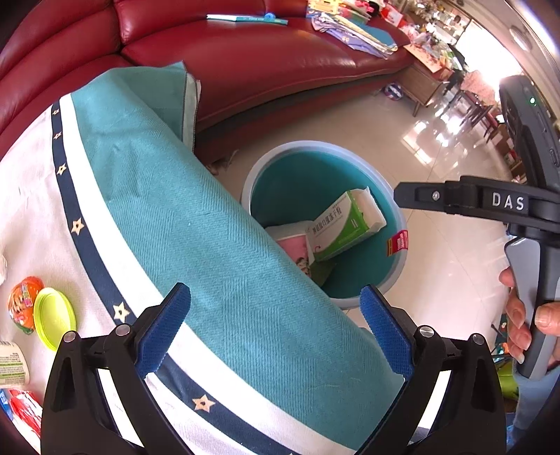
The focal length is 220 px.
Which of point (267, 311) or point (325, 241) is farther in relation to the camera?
point (325, 241)

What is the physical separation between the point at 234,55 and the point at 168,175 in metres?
0.44

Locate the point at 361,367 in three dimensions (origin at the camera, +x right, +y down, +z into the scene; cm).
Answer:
(7.1, 11.4, 13.8)

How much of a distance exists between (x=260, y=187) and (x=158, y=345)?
24.1cm

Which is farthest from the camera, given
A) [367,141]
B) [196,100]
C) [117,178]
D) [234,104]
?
[367,141]

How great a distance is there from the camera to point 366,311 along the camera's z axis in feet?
0.33

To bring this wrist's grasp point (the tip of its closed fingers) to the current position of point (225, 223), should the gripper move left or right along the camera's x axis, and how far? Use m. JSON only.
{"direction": "left", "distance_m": 0.036}

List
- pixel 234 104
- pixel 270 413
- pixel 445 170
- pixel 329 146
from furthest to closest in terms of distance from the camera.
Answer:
1. pixel 445 170
2. pixel 234 104
3. pixel 329 146
4. pixel 270 413

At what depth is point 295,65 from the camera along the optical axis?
18.66 inches

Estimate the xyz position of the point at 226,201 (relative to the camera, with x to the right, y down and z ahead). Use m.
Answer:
(-0.038, -0.021, 0.169)

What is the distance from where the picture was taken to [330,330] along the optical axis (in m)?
0.15

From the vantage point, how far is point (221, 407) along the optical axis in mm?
109

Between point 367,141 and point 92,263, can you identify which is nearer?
point 92,263

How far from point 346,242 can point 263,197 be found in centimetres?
15.8

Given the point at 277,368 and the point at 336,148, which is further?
the point at 336,148

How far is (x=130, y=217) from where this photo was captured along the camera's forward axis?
0.15m

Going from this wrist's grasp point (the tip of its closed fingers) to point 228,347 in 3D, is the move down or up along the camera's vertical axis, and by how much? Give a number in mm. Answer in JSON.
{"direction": "down", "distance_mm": 47}

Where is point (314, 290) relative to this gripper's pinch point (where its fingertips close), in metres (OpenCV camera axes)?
(0.032, 0.013, 0.027)

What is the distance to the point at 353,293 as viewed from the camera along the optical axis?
0.941ft

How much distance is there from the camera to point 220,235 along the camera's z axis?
0.16 m

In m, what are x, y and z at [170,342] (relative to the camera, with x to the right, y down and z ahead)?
(-0.046, 0.052, 0.079)

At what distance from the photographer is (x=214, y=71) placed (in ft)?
1.18

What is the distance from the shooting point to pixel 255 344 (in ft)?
0.44

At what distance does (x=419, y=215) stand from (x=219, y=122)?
96.6cm

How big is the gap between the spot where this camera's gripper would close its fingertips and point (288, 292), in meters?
0.03

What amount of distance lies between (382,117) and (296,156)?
4.196ft

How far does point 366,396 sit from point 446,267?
103.1 centimetres
